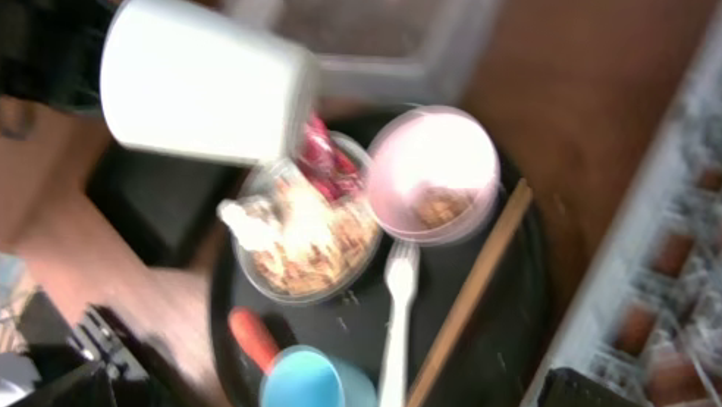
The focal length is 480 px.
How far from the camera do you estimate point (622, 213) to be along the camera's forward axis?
389 mm

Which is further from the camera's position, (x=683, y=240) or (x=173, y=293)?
(x=173, y=293)

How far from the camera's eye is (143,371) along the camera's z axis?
54.3 cm

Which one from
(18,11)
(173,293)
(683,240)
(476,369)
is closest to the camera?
(18,11)

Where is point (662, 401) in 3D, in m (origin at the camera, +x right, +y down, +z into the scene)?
(0.202, 0.133, 0.329)

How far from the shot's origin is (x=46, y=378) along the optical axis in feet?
1.284

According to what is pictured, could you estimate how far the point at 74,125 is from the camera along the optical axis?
868 millimetres

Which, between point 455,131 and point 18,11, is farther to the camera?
point 455,131

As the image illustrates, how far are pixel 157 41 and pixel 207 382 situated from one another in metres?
0.419

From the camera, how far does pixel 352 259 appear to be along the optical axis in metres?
0.470

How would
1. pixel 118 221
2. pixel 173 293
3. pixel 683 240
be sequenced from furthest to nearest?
pixel 118 221 > pixel 173 293 > pixel 683 240

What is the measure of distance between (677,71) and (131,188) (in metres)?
0.687

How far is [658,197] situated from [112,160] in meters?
0.718

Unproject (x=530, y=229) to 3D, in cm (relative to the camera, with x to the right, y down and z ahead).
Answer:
(14.0, 2.2, 40.7)

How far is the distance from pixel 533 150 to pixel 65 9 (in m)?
0.372

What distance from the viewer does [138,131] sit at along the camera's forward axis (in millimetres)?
229

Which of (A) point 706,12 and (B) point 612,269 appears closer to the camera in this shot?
(B) point 612,269

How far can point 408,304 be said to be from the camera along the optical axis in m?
0.439

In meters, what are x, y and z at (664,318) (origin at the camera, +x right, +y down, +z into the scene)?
(0.209, 0.080, 0.342)

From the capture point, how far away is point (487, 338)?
398 millimetres

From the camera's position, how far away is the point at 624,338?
0.350m

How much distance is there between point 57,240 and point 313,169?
54.2cm

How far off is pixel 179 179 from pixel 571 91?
0.500 meters
